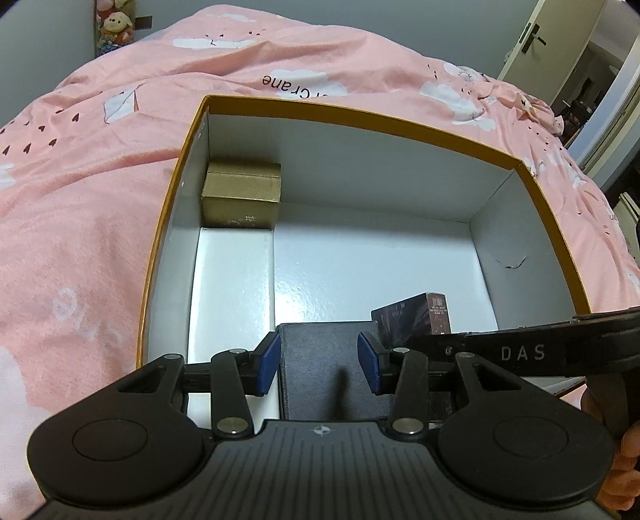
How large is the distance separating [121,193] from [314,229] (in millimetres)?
174

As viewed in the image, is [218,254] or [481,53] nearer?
[218,254]

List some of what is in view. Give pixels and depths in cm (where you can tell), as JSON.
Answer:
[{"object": "gold box", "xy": [242, 194], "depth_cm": 21.0}, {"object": "dark grey box", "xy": [328, 360], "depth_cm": 19.6}, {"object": "door", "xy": [560, 36]}, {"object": "pink bed cover", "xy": [100, 199], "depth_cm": 15.8}, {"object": "long white box", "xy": [232, 288], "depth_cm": 20.5}]

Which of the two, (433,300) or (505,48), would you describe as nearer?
(433,300)

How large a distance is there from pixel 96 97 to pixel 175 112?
0.175 metres

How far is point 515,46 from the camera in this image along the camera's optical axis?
1222mm

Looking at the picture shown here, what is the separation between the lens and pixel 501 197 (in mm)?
276

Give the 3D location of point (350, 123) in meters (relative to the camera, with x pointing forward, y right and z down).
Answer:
(0.209, 0.022, -0.109)

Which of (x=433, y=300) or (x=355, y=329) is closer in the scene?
(x=433, y=300)

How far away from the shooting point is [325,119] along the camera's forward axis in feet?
0.670

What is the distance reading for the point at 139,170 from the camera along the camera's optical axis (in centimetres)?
20.1

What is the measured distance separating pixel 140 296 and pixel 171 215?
0.202ft

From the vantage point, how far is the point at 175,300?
0.491 ft

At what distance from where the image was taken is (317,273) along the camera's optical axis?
257 millimetres

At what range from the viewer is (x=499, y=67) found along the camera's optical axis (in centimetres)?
141.4

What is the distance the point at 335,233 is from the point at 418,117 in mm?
317

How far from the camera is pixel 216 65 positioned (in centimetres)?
36.7

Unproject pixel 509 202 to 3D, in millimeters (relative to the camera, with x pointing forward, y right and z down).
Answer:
(265, 201, -67)
